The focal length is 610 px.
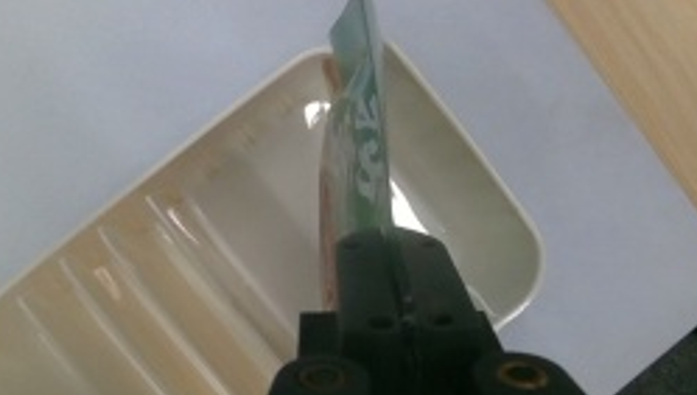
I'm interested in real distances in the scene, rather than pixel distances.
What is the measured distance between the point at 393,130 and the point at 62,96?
175mm

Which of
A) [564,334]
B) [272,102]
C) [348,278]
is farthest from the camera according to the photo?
[564,334]

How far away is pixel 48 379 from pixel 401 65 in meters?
0.230

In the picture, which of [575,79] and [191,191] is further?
[575,79]

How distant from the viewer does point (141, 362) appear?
1.033 ft

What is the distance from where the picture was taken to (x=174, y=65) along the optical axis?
0.327m

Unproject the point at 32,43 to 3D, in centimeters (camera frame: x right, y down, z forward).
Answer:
(-16.6, -8.0, 31.9)

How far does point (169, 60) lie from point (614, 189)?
257 millimetres

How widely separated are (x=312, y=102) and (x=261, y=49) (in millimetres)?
40

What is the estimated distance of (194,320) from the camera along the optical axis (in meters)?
0.319

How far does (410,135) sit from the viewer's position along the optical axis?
0.313m

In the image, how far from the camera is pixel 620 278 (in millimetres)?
352

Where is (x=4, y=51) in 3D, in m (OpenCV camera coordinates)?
(-0.180, -0.076, 0.318)

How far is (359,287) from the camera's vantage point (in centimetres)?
9.8

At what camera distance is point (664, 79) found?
381 mm

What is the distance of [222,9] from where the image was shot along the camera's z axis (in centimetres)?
32.9

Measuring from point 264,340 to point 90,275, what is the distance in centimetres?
9.7

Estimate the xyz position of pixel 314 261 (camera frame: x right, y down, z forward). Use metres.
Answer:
(-0.018, 0.035, 0.327)

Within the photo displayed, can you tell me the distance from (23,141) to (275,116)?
13.4 cm

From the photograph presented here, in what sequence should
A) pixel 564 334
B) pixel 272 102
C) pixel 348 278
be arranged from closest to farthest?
pixel 348 278
pixel 272 102
pixel 564 334

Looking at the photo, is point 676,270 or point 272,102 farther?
point 676,270

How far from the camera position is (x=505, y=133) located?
0.345 m

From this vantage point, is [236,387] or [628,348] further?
[628,348]
